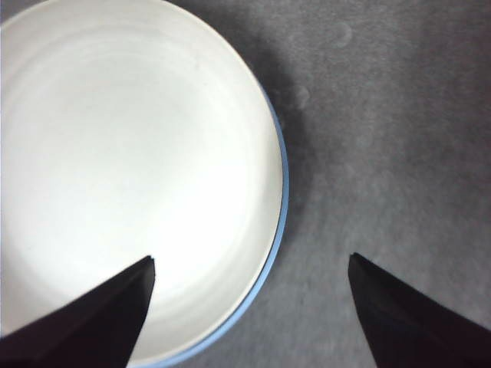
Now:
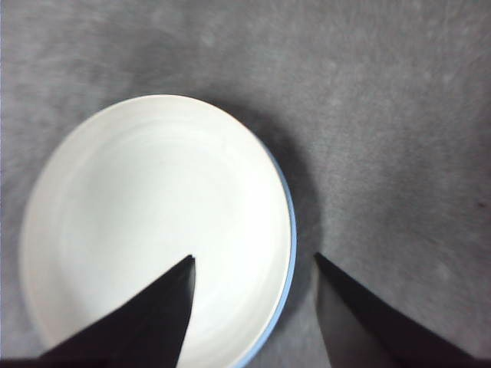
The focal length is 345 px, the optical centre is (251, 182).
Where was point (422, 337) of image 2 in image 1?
on the gripper
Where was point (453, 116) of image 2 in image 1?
out of view
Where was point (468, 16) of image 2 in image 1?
out of view
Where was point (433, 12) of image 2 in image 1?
out of view
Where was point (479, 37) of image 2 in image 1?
out of view
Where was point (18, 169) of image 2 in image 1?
out of view
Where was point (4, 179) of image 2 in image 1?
out of view
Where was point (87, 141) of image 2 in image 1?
out of view
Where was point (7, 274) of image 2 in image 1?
out of view
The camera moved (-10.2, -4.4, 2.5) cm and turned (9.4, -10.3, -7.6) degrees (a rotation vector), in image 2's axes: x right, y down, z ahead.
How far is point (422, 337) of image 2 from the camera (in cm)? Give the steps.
Match in image 1: it moves with the camera, so can't triangulate
Estimated depth ~ 7.2 cm
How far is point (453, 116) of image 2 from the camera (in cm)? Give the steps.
Match in image 1: out of view, so can't triangulate
Estimated depth ~ 21.4 cm
